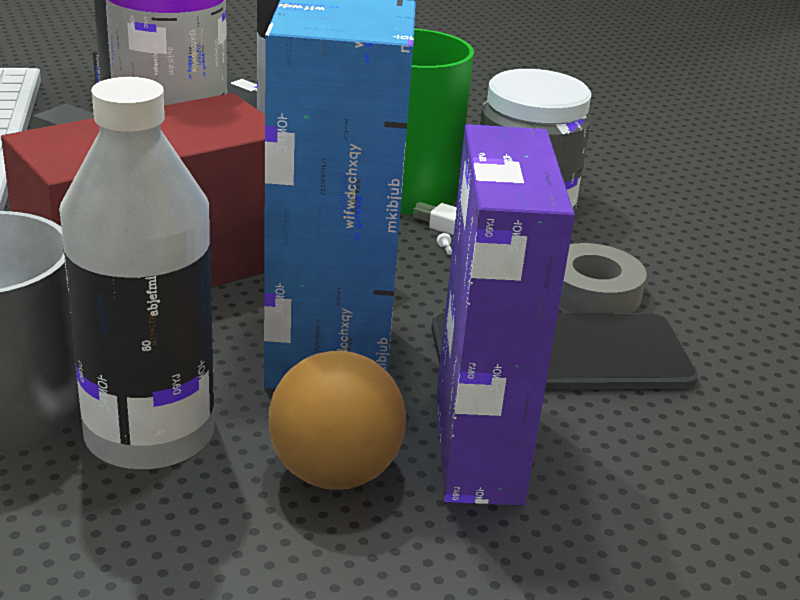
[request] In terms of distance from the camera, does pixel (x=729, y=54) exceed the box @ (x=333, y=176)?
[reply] yes
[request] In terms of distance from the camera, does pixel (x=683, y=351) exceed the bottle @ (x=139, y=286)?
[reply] yes
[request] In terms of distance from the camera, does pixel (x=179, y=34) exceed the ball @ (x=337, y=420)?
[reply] yes
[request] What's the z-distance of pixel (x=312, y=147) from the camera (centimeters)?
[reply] approx. 52.6 centimeters
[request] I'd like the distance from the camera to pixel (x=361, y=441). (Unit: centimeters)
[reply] approx. 50.0 centimeters
